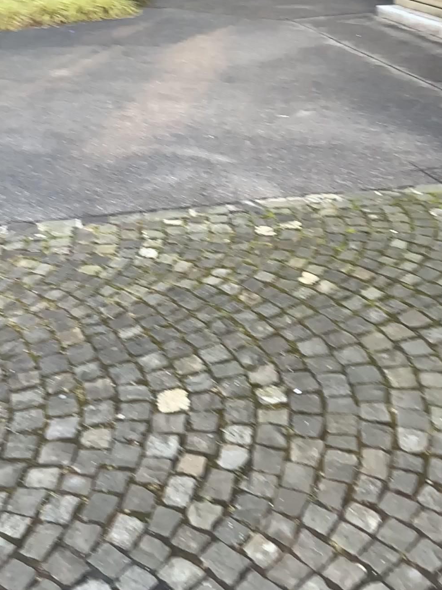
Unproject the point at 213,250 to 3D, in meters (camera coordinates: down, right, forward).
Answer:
(-0.19, -0.03, 3.15)

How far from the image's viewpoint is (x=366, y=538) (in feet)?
5.92

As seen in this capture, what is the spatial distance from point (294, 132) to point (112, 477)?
10.4 feet

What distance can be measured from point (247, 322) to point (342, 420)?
0.61 metres

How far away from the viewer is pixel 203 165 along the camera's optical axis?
407 centimetres

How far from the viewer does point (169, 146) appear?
438 cm

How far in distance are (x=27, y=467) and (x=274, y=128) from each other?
3262 mm

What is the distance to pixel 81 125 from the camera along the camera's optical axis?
15.5 feet

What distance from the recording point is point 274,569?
172cm

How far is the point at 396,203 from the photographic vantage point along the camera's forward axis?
11.9ft

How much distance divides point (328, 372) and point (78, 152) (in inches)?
92.3

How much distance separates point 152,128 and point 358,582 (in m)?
3.58

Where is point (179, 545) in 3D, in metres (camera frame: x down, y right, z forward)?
(0.61, -0.10, 1.77)

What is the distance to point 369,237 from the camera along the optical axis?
330cm

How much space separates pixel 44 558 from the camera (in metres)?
1.72

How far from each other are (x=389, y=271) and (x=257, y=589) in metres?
1.67

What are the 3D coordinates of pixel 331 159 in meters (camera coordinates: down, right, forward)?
(-0.79, 0.64, 4.19)

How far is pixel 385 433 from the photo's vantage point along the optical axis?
7.02 ft
